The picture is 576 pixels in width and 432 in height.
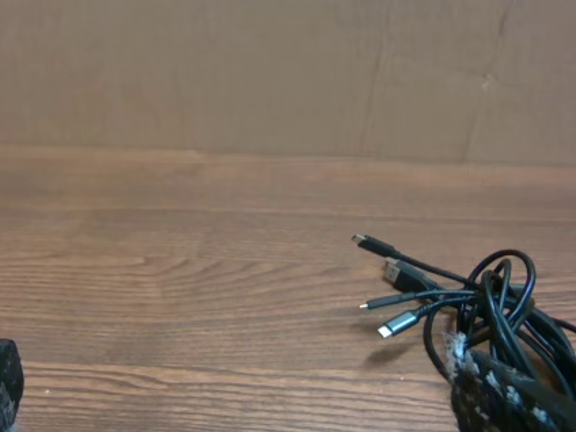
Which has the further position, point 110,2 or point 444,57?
point 444,57

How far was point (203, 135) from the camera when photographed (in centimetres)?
60.4

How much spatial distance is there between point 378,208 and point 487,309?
0.746 ft

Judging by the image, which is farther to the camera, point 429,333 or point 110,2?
point 110,2

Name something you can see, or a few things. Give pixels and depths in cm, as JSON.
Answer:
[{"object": "brown cardboard wall", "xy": [215, 48], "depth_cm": 54.9}]

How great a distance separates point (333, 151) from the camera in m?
0.632

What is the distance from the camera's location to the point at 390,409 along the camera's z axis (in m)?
0.286

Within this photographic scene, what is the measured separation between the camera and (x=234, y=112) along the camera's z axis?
592mm

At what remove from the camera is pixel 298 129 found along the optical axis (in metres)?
0.612

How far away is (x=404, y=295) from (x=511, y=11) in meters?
0.410

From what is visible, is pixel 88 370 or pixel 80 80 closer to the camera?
pixel 88 370

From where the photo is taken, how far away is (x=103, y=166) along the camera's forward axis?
0.547 m

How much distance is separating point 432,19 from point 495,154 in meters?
0.215

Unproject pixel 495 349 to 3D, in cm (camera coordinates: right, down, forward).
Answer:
(13.1, 8.5, 29.4)

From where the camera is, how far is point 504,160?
0.658 m

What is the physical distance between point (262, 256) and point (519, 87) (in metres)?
0.432

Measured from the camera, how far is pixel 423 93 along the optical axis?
0.600m

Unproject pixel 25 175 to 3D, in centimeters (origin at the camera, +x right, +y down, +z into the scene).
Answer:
(-32.2, -4.9, 51.0)
